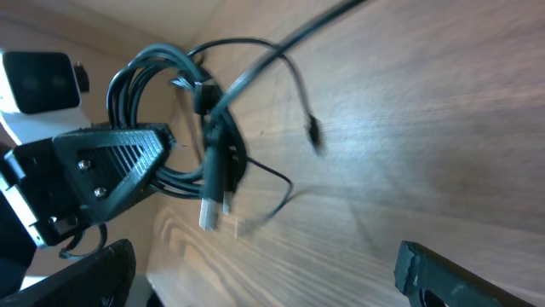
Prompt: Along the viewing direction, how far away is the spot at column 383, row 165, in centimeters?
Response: Depth: 26.2 centimeters.

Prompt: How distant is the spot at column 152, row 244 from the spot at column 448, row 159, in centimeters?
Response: Close to 88.5 centimeters.

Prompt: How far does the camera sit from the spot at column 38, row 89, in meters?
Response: It's about 0.190 meters away.

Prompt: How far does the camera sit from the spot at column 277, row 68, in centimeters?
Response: Looks like 44.6 centimeters.

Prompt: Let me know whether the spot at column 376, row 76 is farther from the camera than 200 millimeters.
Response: Yep

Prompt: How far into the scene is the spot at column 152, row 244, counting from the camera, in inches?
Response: Roughly 34.5 inches.

